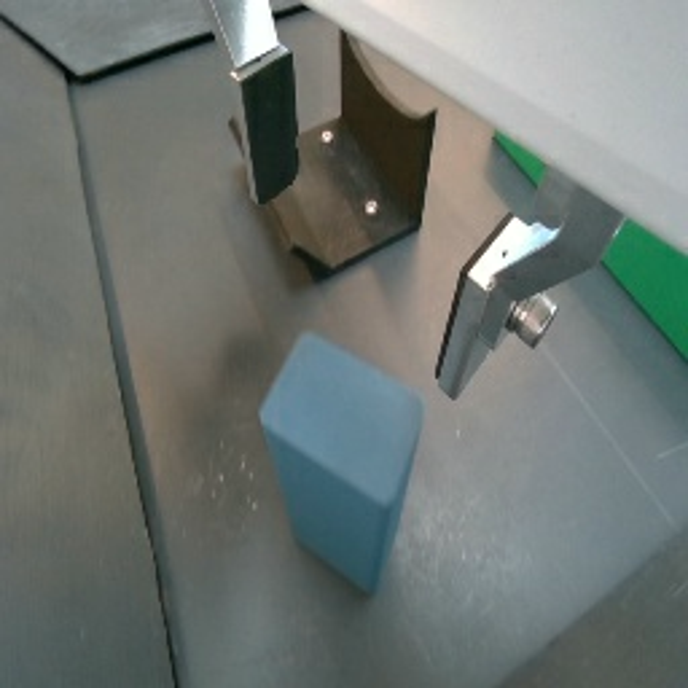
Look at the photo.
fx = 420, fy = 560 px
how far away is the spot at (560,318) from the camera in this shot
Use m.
Its depth is about 0.281 meters.
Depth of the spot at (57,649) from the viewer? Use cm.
Looks like 16.6 centimeters.
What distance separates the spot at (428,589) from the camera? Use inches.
That's 8.3 inches.
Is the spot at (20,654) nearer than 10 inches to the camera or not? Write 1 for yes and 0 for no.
1
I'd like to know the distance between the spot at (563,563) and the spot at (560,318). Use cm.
Estimated: 12.3 centimeters.
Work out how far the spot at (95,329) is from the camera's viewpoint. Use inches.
I'd estimate 10.5 inches.
